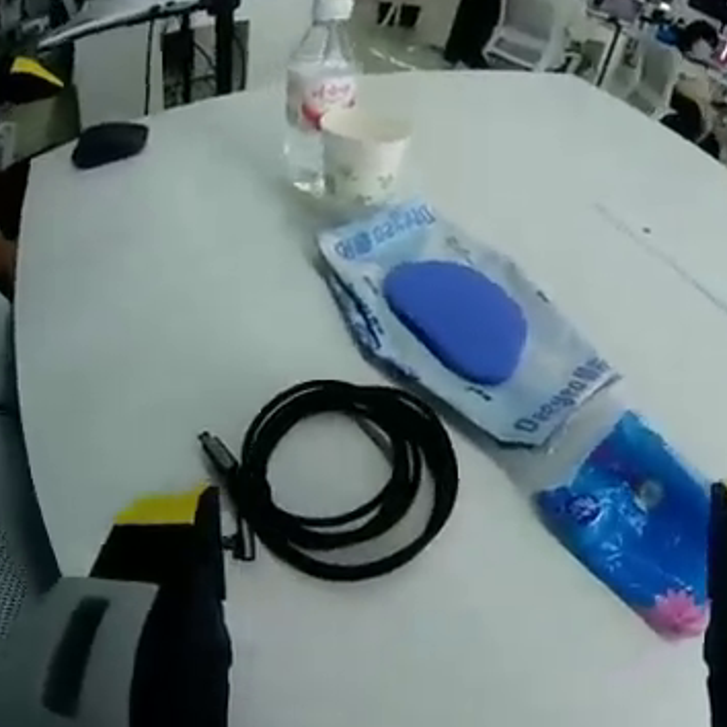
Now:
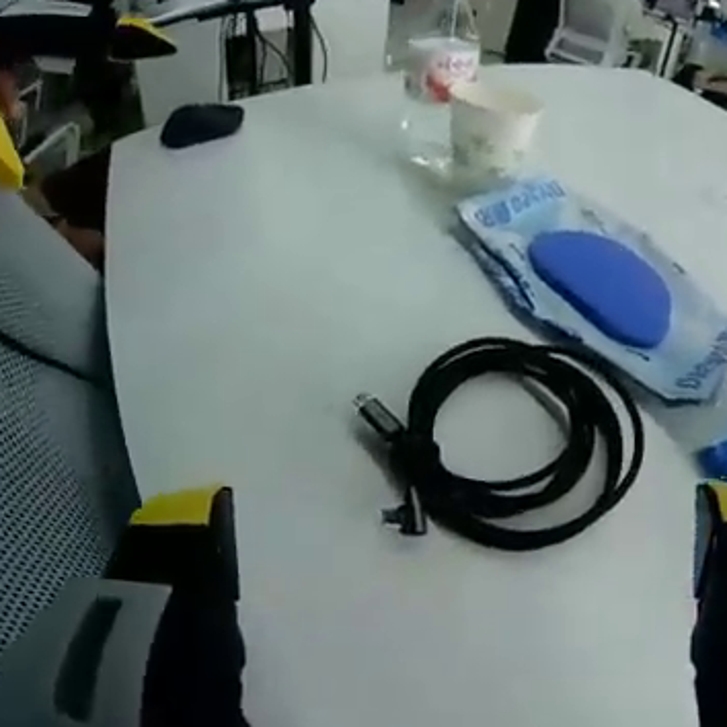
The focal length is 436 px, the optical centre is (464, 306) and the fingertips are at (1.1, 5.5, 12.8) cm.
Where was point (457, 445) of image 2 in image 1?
[286, 483]
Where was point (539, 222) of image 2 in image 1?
[400, 252]
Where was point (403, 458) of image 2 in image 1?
[237, 493]
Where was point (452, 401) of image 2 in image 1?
[288, 439]
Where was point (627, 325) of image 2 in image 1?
[472, 363]
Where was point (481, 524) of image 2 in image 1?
[305, 557]
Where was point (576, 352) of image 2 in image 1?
[410, 392]
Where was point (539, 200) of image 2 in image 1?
[403, 228]
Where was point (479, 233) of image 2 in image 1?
[336, 266]
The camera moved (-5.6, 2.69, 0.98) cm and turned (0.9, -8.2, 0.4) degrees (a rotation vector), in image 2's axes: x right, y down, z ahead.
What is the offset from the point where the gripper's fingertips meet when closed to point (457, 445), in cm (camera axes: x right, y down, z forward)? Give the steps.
In image 1: (286, 483)
Lens distortion: too large to triangulate
Depth ≈ 19.6 cm
Right of the camera ≈ -0.3 cm
Down from the camera ≈ 6.5 cm
From the fingertips = (right, down, depth) − fingertips = (-0.3, 6.5, 19.6) − (1.1, 5.5, 12.8) = (-1.4, 1.0, 6.8) cm
Between the fingers? no
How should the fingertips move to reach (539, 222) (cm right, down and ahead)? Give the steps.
In image 1: (400, 252)
Lens distortion: small
With the camera's turn undone = (400, 252) rotated by (-0.9, 8.2, -0.4) degrees = (463, 260)
Shift in x = 463 − 539 = -76 px
Pixels from centre = 463 − 464 = -1 px
Depth = (focal length × move right − pixels from centre × move ahead) ÷ shift = (436 × (-5.6) − (-1) × 0.98) ÷ (-76) = (-2441.6 − (-0.98)) ÷ (-76) = -2440.62 ÷ (-76) = 32.1 cm
Right of the camera = (x − centre x) × depth ÷ focal length = (539 − 464) × 32.1 ÷ 436 = 5.5 cm
Down from the camera = (y − centre y) × depth ÷ focal length = (222 − 306) × 32.1 ÷ 436 = -6.2 cm
From the fingertips = (right, down, depth) − fingertips = (5.5, -6.2, 32.1) − (1.1, 5.5, 12.8) = (4.4, -11.7, 19.3) cm
Between the fingers? no
